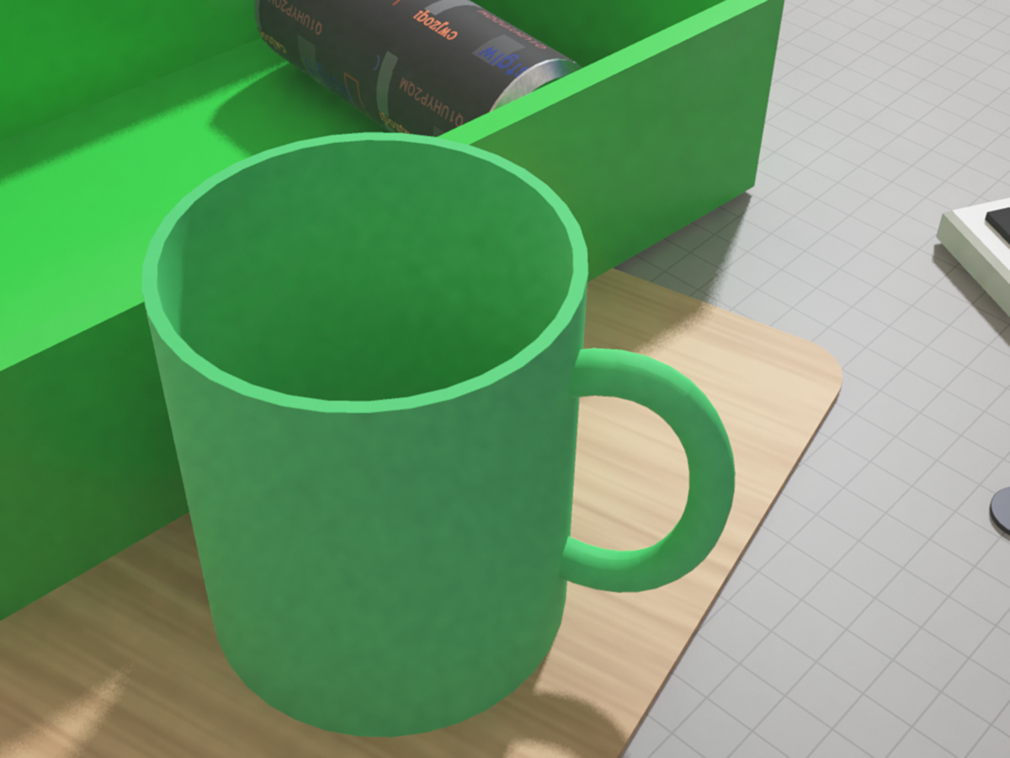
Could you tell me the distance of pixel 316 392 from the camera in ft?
1.219

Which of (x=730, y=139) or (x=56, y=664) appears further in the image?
(x=730, y=139)

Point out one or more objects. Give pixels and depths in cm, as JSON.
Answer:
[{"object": "mug", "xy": [403, 499], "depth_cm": 27.7}]

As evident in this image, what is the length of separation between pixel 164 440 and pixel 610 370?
0.132 metres

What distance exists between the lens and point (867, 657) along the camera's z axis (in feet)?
1.164

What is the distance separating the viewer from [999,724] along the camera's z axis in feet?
1.118

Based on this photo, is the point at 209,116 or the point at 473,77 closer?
the point at 473,77

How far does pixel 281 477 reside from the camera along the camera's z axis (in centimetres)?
27.5

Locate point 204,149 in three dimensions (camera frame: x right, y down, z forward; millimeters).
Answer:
(-107, -82, 503)

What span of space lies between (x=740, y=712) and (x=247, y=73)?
32.0 centimetres

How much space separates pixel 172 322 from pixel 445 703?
0.354 feet

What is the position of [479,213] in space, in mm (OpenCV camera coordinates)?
(-6, -39, 329)

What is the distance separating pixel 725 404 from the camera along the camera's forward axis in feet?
1.366

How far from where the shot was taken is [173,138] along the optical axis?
0.508m

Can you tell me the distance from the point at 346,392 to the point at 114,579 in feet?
0.253

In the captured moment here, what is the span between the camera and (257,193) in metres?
0.321

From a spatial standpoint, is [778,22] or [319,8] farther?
[319,8]

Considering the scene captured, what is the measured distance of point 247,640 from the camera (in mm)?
326
